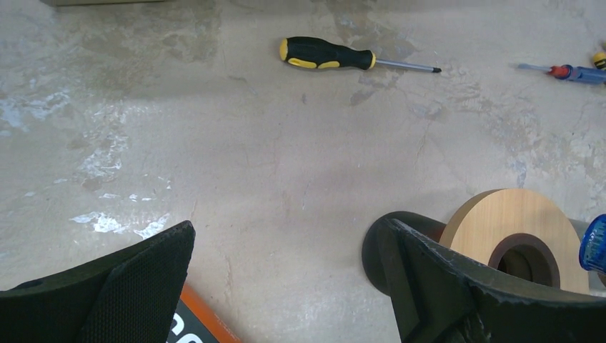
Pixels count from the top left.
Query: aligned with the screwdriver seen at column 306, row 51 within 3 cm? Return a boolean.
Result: True
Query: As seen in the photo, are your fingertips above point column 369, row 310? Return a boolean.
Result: True.
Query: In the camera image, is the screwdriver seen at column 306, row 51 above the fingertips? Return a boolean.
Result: True.
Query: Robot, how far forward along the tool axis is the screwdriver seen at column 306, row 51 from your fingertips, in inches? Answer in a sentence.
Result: Along the tool axis, the screwdriver seen at column 306, row 51 sits beyond the tool tip by 8.2 in.
